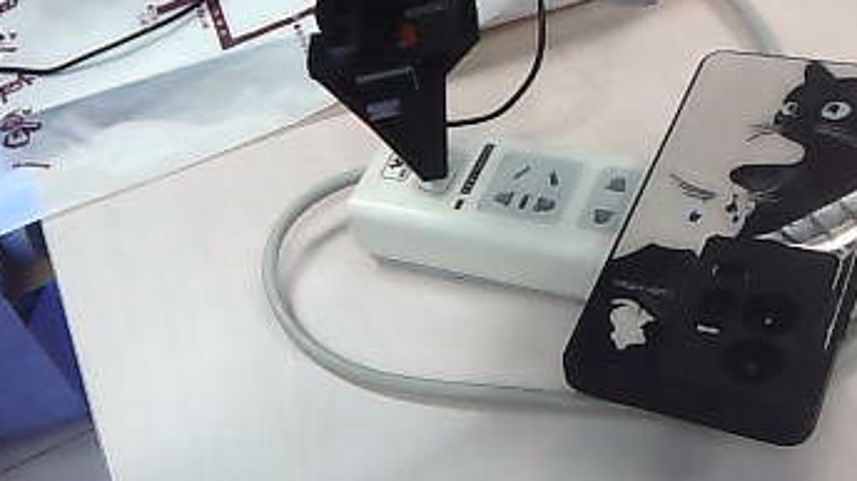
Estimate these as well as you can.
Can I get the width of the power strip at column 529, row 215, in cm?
I'd put it at 6.0 centimetres.
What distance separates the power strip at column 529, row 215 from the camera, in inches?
Depth: 17.4 inches.
